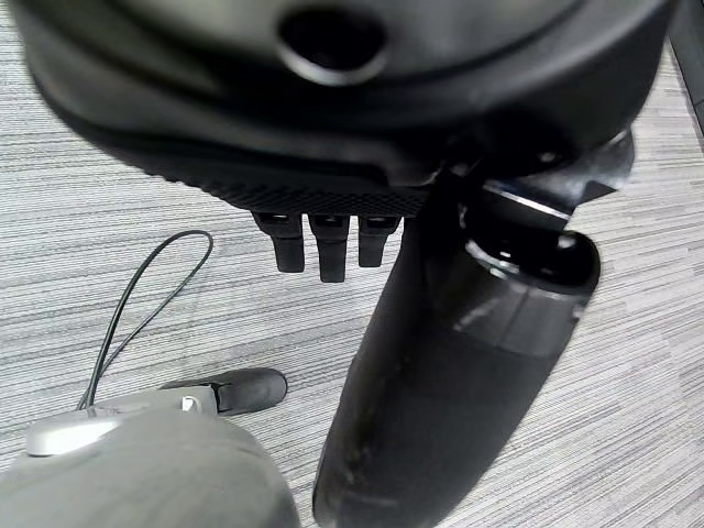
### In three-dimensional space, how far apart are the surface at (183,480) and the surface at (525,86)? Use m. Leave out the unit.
0.182

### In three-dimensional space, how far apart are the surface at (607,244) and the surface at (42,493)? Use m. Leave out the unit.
1.085

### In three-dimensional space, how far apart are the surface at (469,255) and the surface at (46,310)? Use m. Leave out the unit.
0.668

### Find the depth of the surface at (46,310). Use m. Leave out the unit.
0.500

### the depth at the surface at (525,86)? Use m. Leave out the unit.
0.047

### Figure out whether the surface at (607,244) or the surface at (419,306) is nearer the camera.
surface at (419,306)

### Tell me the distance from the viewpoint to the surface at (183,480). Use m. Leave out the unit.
0.145

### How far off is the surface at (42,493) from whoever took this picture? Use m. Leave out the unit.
0.130

